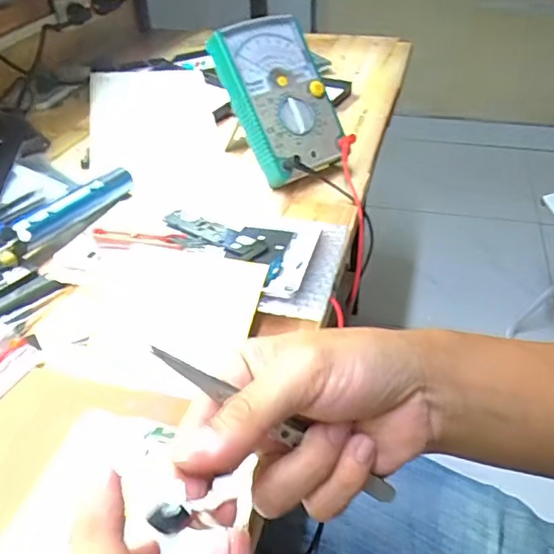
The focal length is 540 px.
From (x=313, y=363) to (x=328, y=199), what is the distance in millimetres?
365

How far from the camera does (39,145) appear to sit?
666 mm

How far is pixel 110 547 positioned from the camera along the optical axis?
0.142 meters

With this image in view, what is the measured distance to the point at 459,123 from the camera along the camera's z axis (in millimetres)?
2330

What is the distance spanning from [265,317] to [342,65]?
728 mm

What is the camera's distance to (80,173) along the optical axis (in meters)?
0.650

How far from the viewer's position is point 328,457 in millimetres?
224

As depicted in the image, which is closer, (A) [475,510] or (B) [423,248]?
(A) [475,510]

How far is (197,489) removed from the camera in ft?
0.644

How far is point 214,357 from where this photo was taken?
388 millimetres

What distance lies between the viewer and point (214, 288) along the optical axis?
0.422 meters

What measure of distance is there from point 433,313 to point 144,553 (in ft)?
5.632

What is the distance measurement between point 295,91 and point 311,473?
45.4 cm

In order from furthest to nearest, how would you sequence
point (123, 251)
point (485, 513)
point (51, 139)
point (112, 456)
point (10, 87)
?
1. point (10, 87)
2. point (51, 139)
3. point (123, 251)
4. point (485, 513)
5. point (112, 456)

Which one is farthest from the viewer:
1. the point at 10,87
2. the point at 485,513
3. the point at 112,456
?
the point at 10,87

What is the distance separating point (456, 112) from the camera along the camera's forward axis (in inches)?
90.81

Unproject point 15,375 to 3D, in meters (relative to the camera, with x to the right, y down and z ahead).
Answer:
(-0.183, 0.069, 0.377)

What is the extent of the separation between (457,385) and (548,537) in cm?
24.9

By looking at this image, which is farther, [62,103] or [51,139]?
[62,103]

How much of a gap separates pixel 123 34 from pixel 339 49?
41.2 centimetres

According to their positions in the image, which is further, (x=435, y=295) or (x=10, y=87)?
(x=435, y=295)

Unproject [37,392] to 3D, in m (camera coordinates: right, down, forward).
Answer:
(-0.163, 0.078, 0.367)

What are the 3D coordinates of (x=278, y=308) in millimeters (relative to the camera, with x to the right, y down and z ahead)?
(1, 24, 406)
